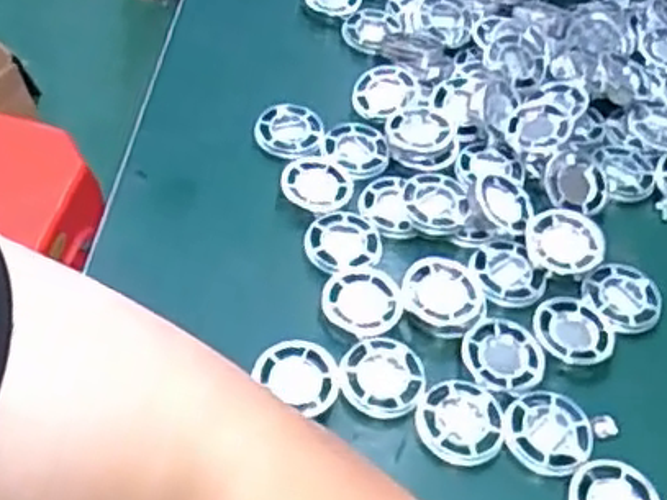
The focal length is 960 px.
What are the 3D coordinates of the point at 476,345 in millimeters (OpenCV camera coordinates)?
(69, 45, 479)

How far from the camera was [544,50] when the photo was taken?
60.3 cm

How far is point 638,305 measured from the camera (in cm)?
50.9

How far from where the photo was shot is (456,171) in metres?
0.544

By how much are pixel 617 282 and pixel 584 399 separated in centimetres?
7.0

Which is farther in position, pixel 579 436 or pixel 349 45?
pixel 349 45

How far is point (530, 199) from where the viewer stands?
542 millimetres

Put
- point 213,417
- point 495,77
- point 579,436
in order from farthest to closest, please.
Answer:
1. point 495,77
2. point 579,436
3. point 213,417

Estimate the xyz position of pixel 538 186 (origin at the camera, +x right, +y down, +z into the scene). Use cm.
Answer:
(11.5, -3.7, 54.7)

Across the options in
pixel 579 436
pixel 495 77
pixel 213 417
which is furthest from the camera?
pixel 495 77

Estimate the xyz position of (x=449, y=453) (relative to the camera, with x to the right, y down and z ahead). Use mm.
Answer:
(52, 89, 447)

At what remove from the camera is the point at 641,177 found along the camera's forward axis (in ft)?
1.863

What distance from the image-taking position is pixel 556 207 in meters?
0.534

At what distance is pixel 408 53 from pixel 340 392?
23.0 cm

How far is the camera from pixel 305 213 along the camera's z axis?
0.519 meters

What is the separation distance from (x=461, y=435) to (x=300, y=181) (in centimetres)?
16.0

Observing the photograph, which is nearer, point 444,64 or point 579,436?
point 579,436

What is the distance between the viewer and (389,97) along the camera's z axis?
57.3 centimetres

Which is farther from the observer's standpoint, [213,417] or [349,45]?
[349,45]

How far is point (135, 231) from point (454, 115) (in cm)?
19.8

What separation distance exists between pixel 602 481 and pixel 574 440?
21 millimetres

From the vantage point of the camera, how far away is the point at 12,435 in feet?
0.872

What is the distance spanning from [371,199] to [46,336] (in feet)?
0.870
